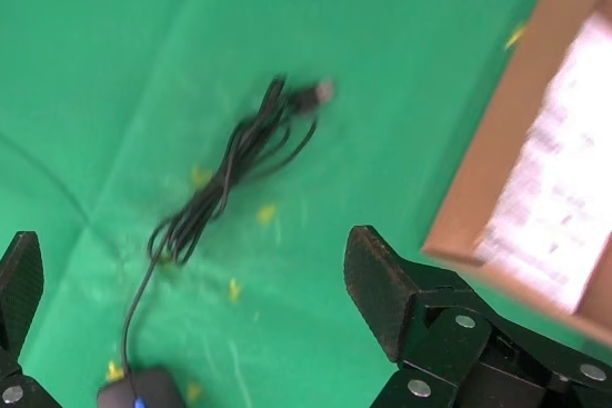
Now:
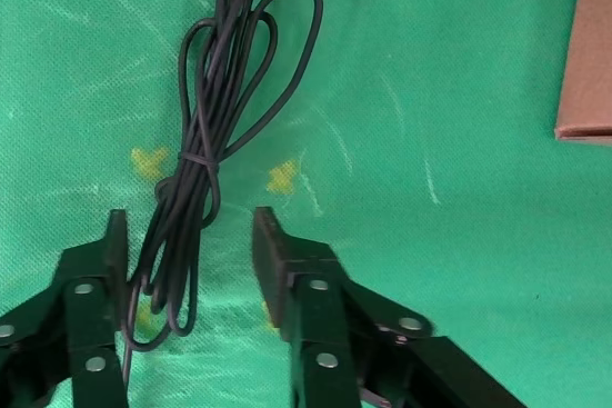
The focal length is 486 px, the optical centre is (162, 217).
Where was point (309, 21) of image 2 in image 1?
[309, 134]
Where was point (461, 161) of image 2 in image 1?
hidden
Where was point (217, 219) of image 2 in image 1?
[219, 219]
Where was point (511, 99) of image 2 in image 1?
[405, 219]
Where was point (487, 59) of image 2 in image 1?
[398, 191]
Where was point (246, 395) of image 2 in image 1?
[201, 332]
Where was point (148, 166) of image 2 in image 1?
[198, 178]
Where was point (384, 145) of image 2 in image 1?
[327, 217]
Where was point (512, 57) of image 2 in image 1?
[412, 195]
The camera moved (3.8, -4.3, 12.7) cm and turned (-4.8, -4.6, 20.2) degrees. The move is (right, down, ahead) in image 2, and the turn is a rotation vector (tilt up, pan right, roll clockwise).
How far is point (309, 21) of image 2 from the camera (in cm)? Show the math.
Match in image 1: (309, 134)
Lens distortion: small
Corrected for the turn = (309, 134) rotated by (4.8, 4.6, -20.2) degrees = (308, 34)
Disparity in y = 34 − 21 = 13 px
Pixels from centre = 34 − 217 = -183 px
Depth = (focal length × move down − pixels from centre × move ahead) ÷ disparity = (486 × (-4.3) − (-183) × 12.7) ÷ 13 = (-2089.8 − (-2324.1)) ÷ 13 = 234.3 ÷ 13 = 18.0 cm
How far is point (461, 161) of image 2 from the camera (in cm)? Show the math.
Match in image 1: hidden, so can't triangulate
Depth ≈ 21.0 cm
